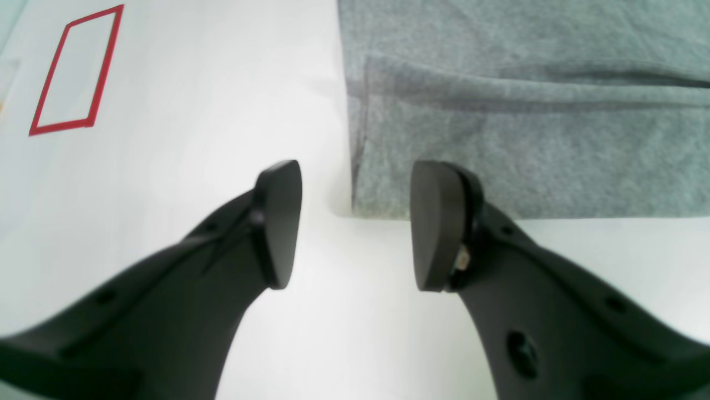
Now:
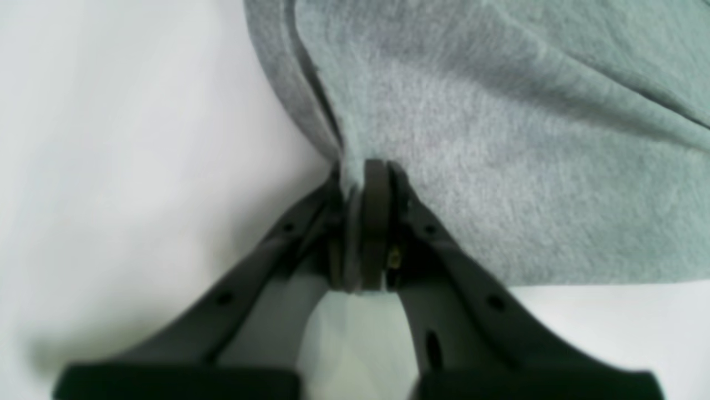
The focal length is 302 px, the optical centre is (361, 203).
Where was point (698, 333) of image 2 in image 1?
out of view
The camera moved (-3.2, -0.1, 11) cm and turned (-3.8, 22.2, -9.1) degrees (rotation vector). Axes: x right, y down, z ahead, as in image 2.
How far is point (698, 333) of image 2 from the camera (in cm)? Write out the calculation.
Match in image 1: out of view, so can't triangulate
Depth ≈ 16.1 cm
